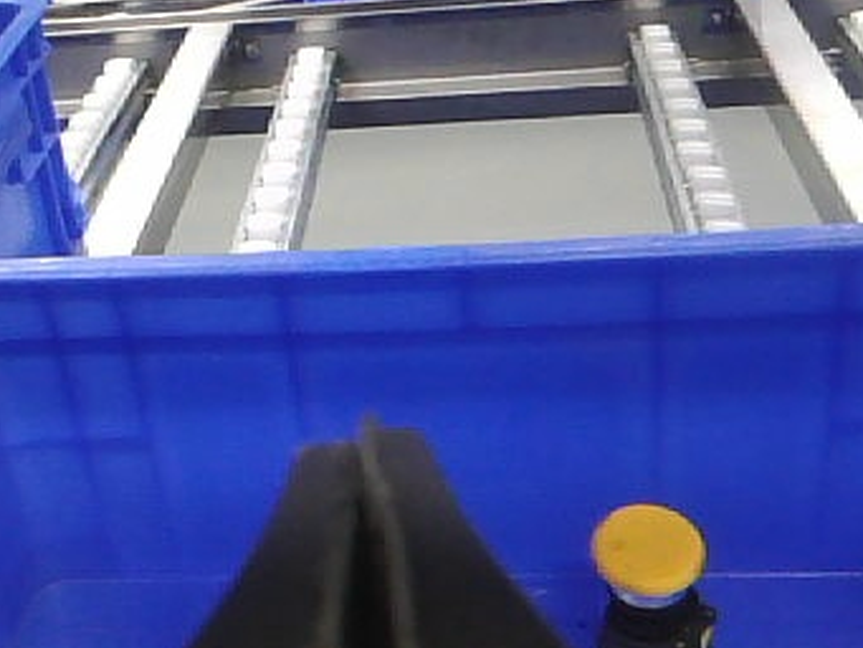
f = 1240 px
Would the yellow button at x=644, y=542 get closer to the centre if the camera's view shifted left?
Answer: no
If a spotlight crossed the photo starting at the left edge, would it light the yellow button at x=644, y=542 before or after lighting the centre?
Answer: after
